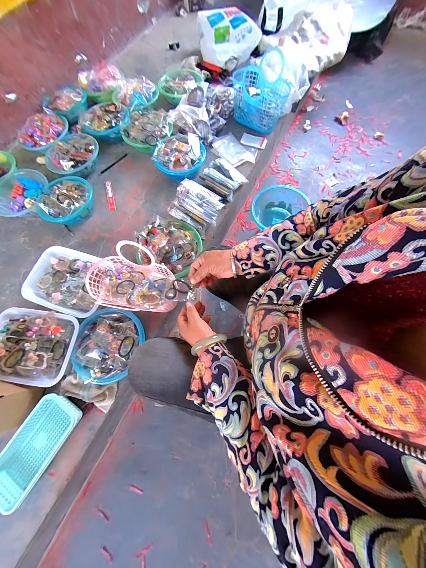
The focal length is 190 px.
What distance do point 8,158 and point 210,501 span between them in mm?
1718

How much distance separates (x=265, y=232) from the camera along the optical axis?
0.400 metres

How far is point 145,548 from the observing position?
62.6 cm

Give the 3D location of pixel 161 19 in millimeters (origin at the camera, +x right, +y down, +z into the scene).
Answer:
(-410, -2131, 1533)

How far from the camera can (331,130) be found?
1.243 meters

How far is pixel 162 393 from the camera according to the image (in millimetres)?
354

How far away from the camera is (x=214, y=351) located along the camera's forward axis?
348mm

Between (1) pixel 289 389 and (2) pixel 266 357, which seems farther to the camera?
(2) pixel 266 357

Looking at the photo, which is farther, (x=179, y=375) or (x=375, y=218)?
(x=179, y=375)

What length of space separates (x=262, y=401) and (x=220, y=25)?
1983mm

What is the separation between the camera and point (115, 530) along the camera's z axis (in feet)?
2.116

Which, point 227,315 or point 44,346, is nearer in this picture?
point 44,346

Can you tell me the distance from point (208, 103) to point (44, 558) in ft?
6.164

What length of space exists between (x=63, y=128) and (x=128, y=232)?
0.709 meters

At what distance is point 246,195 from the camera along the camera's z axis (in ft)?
3.104

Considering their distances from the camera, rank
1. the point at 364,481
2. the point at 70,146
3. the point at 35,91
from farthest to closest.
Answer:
the point at 35,91
the point at 70,146
the point at 364,481

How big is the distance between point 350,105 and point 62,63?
1.817 metres

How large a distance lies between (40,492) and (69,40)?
210.5 cm

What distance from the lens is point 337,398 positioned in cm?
14.2

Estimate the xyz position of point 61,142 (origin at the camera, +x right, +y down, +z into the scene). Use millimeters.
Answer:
(-713, -664, 898)

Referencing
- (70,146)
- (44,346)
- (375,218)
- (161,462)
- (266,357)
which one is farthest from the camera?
(70,146)

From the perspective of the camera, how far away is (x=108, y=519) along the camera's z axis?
654 mm

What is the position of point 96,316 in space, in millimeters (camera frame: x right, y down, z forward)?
(-380, 107, 624)
